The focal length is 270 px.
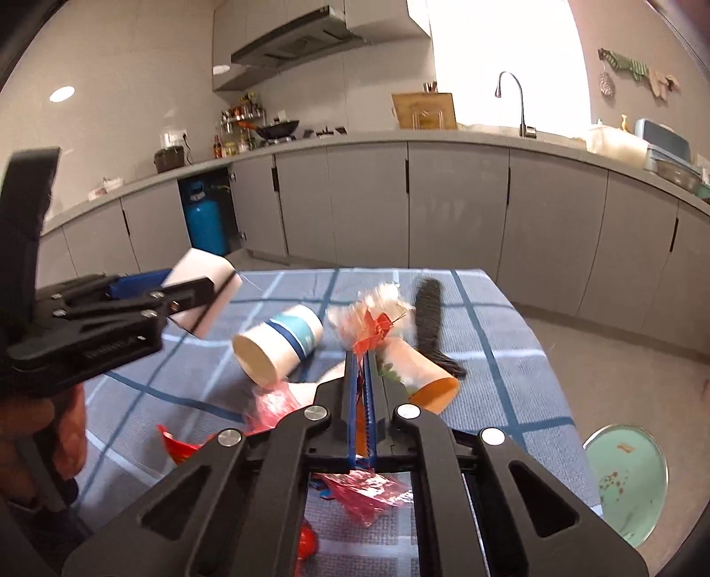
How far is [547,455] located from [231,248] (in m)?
2.141

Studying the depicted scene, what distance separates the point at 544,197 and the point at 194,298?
1.105 meters

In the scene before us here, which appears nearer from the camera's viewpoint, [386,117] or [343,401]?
[343,401]

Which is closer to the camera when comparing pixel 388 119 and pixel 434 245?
pixel 434 245

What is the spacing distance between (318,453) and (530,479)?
0.059 m

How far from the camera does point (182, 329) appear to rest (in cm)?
36.3

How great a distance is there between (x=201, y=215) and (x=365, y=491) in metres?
1.922

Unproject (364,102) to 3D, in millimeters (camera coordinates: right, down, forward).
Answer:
(60, -1249, 1493)

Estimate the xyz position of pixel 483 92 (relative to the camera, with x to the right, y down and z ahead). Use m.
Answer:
(0.713, -1.111, 1.101)

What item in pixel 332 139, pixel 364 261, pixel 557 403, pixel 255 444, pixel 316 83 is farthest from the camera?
pixel 316 83

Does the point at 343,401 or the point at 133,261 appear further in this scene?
the point at 133,261

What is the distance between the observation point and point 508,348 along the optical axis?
287 millimetres

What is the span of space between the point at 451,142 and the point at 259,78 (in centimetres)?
187.3

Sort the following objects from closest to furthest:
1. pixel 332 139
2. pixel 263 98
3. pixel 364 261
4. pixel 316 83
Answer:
pixel 332 139
pixel 364 261
pixel 316 83
pixel 263 98

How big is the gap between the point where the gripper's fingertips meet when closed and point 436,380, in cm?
4.1

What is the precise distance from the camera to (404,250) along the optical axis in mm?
1261

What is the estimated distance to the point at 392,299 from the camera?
0.960 feet

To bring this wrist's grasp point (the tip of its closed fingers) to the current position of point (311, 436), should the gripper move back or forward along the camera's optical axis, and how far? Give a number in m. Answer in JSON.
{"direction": "back", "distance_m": 0.057}

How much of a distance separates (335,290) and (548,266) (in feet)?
3.137

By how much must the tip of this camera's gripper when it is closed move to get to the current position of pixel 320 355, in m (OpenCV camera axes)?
(-0.041, 0.037, 0.179)

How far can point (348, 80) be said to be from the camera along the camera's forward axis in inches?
57.55

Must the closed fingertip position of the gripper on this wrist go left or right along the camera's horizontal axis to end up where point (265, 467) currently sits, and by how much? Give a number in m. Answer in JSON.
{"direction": "left", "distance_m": 0.023}

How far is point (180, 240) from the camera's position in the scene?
1.432 meters

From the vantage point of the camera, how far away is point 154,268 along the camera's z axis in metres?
1.309

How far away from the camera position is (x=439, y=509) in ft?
0.138

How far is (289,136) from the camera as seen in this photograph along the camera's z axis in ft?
5.310

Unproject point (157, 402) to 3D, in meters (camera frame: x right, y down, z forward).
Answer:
(-0.230, 0.128, 0.237)
